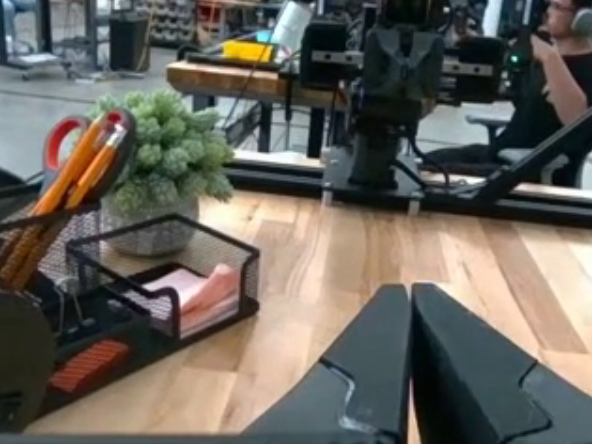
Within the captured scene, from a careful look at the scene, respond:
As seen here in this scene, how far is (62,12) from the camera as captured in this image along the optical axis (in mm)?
5682

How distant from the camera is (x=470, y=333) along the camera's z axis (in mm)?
81

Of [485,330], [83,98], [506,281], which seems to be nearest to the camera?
[485,330]

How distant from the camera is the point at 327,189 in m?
0.751

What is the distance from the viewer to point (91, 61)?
548.2 cm

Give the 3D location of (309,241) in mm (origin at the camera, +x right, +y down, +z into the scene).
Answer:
(16, 20, 641)

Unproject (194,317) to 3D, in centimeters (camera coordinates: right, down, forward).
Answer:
(-7.1, 6.8, 45.1)

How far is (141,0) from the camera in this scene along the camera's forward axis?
16.766ft

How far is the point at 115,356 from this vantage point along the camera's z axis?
1.352 ft

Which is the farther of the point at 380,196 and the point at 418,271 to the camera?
the point at 380,196

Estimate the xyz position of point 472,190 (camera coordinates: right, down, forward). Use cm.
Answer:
(22.6, -4.0, 75.8)

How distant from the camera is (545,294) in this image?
56.1 centimetres

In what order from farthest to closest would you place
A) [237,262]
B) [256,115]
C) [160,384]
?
1. [256,115]
2. [237,262]
3. [160,384]

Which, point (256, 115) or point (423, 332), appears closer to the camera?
point (423, 332)

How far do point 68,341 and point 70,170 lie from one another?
111mm

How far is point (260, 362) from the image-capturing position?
43.7cm

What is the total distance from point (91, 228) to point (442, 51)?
0.350 metres

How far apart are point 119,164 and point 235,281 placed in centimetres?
12.7

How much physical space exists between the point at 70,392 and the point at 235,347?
0.114 m

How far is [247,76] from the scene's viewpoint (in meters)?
1.722

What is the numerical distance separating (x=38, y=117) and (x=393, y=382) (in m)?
4.558

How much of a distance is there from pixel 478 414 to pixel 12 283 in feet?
1.254
